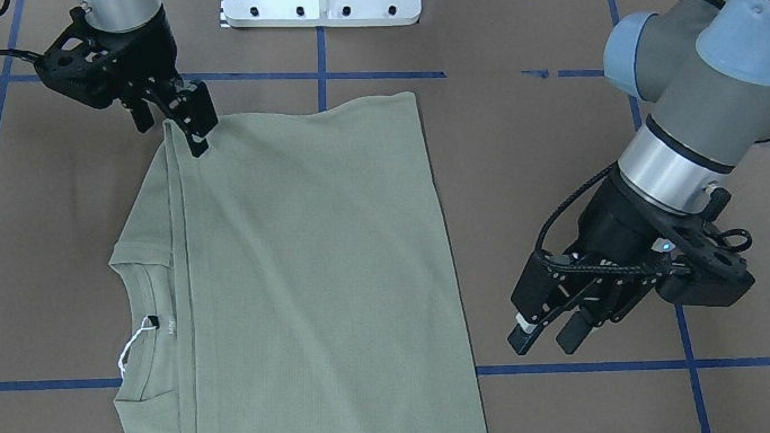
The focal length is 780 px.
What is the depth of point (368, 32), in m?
1.025
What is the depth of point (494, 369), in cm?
84.5
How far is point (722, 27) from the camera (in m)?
0.537
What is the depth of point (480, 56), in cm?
102.1
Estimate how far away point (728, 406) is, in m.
0.840
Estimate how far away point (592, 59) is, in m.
1.024
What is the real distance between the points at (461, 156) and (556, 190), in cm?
12.2
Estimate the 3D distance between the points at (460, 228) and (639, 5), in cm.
44.2
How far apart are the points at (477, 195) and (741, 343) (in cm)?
34.1
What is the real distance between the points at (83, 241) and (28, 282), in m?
0.073
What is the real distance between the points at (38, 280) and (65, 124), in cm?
21.4
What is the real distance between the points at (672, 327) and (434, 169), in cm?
33.0
